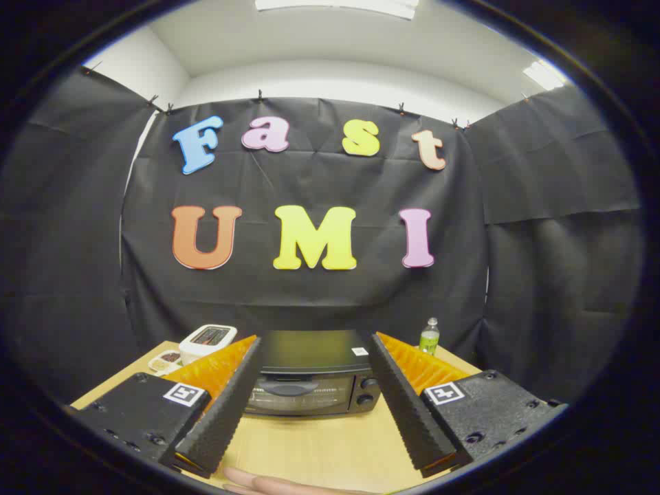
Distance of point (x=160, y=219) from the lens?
Approximately 75.4 centimetres
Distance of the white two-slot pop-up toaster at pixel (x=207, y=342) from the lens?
Approximately 45.2 centimetres
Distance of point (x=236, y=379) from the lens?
Approximately 8.0 centimetres
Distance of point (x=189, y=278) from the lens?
Approximately 75.9 centimetres
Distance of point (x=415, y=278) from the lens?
Approximately 87.8 centimetres
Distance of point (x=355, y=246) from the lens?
Approximately 88.0 centimetres
